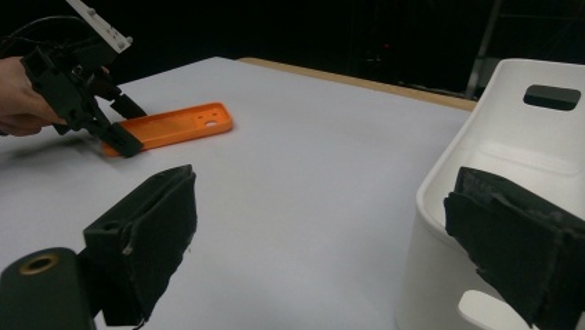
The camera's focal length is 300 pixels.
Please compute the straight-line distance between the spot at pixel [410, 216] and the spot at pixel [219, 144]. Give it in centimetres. 22.5 centimetres
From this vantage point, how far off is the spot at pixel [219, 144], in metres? 0.359 metres
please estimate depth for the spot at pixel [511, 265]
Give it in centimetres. 6.9 centimetres
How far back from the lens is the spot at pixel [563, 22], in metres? 1.411 metres
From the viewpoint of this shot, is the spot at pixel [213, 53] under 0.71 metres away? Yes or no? No
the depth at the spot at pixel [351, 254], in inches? 8.6 inches
